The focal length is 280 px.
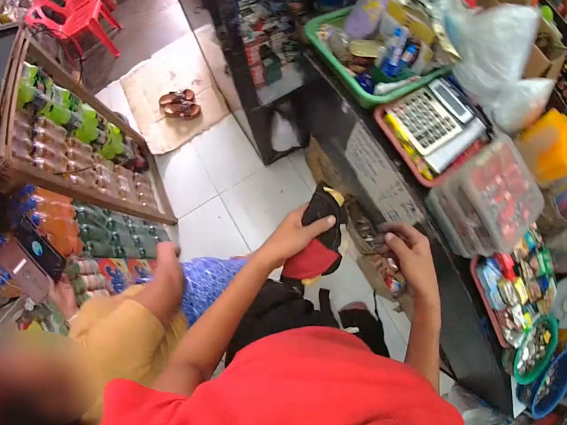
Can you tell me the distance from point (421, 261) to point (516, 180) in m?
0.307

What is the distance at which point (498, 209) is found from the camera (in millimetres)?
394

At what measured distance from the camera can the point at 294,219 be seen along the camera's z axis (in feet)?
1.422

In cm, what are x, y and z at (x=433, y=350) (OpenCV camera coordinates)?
(22.5, 21.4, 33.5)

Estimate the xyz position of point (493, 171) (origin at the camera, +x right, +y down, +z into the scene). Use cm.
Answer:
(40.9, -6.9, 42.0)

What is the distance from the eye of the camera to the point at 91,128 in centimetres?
92.8

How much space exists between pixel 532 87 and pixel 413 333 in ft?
1.837

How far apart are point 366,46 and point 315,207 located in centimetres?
44.5

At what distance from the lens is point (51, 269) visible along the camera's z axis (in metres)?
0.479

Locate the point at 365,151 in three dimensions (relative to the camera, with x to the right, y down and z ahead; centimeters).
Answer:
(21.7, -15.9, 70.1)

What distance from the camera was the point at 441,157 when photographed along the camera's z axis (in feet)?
1.711

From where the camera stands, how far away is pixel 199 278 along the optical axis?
2.100ft

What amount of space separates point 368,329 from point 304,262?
12.60 inches

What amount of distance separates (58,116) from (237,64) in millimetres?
683

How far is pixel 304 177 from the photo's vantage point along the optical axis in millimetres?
1379

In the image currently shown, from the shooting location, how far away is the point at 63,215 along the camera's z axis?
0.604 metres

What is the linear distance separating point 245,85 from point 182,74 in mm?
1107

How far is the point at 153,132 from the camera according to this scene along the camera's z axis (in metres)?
1.405
